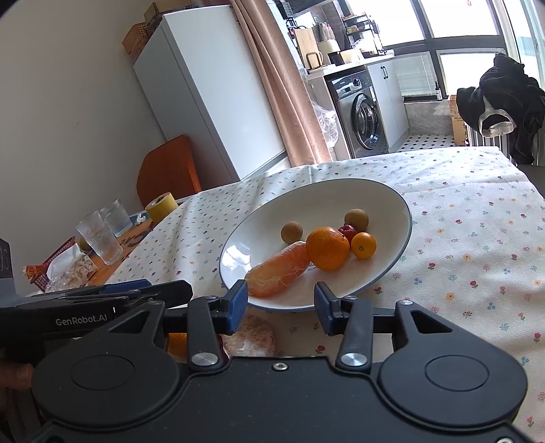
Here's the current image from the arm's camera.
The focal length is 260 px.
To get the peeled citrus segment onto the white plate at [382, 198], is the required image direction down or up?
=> up
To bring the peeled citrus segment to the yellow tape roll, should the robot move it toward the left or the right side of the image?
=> left
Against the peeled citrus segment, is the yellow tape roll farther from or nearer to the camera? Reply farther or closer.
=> farther
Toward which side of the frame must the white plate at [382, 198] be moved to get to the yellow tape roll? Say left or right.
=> left
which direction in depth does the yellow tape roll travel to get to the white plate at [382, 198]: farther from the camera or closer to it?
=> closer
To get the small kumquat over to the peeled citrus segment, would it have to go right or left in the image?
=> left
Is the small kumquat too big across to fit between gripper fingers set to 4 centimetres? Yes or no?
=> no
